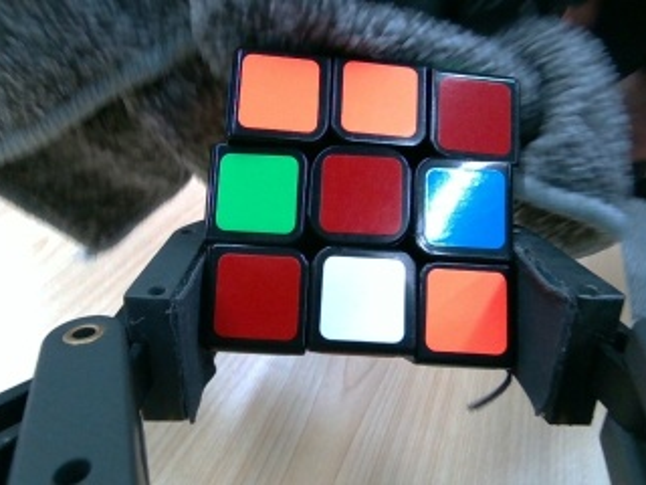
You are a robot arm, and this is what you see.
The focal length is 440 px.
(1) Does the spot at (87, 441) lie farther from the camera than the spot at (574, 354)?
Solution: No
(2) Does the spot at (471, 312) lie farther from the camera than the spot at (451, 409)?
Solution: No
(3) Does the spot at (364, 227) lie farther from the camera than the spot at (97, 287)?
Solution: No
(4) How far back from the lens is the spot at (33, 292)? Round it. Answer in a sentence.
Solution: The image puts the spot at (33, 292) at a depth of 24 cm.
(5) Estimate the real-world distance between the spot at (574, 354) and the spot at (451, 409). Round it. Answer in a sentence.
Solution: The Euclidean distance from the spot at (574, 354) to the spot at (451, 409) measures 14 cm.
